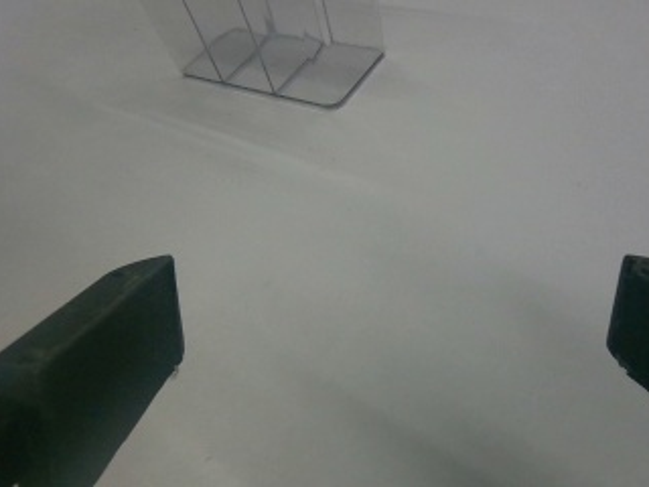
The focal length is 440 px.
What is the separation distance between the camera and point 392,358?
5.96 inches

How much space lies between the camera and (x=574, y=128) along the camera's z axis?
0.194m

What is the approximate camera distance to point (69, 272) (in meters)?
0.211

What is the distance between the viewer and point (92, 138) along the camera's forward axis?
0.903 feet

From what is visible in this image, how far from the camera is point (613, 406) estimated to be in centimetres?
12.6

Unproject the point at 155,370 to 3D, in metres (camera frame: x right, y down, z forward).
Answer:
(-0.030, 0.023, 0.081)

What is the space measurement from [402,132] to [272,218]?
0.078 metres

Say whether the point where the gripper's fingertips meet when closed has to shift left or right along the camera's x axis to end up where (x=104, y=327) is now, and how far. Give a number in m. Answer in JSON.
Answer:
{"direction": "left", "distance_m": 0.049}

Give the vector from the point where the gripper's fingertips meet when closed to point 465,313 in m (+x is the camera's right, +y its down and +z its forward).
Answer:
(0.035, 0.019, 0.043)

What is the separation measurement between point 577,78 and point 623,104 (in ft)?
0.093

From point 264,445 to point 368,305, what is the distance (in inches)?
2.34

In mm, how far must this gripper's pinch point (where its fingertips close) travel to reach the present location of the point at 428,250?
67

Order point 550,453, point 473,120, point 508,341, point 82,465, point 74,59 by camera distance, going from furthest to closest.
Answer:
point 74,59, point 473,120, point 508,341, point 550,453, point 82,465

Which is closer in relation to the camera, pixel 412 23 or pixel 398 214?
pixel 398 214

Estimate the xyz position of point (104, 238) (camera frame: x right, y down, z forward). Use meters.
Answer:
(-0.106, -0.002, 0.220)

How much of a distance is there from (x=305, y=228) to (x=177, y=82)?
0.544 ft

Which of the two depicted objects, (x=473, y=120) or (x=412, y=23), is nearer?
(x=473, y=120)

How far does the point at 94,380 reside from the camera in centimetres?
6.6

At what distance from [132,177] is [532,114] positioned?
0.208 meters

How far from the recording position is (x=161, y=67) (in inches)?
12.24

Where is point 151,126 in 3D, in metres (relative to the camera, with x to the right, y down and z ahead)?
(-0.103, -0.070, 0.269)

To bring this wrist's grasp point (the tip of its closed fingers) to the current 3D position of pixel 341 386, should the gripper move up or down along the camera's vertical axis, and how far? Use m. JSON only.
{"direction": "down", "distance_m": 0.042}

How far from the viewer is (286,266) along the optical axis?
18.5 cm

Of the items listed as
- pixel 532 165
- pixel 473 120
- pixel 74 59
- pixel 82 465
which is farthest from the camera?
pixel 74 59

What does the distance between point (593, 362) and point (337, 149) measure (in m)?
0.145

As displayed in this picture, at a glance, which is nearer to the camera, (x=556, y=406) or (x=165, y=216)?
(x=556, y=406)

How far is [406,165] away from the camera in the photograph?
20.4cm
